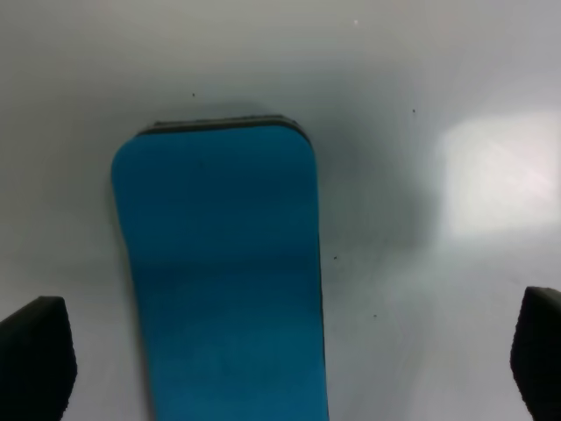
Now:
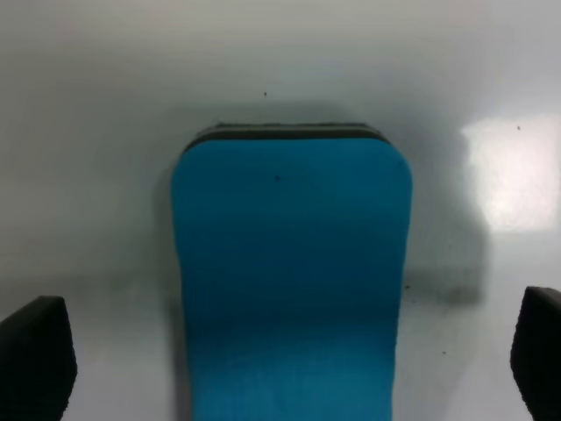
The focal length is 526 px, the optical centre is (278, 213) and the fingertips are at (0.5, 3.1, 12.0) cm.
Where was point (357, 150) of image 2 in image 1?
[271, 138]
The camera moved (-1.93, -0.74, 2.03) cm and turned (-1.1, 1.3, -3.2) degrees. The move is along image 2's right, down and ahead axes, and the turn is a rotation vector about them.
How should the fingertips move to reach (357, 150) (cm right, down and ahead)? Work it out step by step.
Match in image 1: (271, 138)
Lens distortion: small
Corrected for the turn = (271, 138) rotated by (1.1, -1.3, 3.2) degrees = (264, 127)
Shift in x = 264 - 357 = -93 px
Pixels from centre = 264 - 278 = -14 px
Depth = (focal length × move right - pixels from centre × move ahead) / shift = (526 × (-1.93) - (-14) × 2.03) / (-93) = (-1015.18 - (-28.42)) / (-93) = -986.76 / (-93) = 10.6 cm
Right of the camera = (x - centre x) × depth / focal length = (357 - 278) × 10.6 / 526 = 1.6 cm
Down from the camera = (y - centre y) × depth / focal length = (150 - 213) × 10.6 / 526 = -1.3 cm
From the fingertips = (right, down, depth) - fingertips = (1.6, -1.3, 10.6) - (0.5, 3.1, 12.0) = (1.1, -4.4, -1.4) cm
Would closing now pinch that exact spot? no
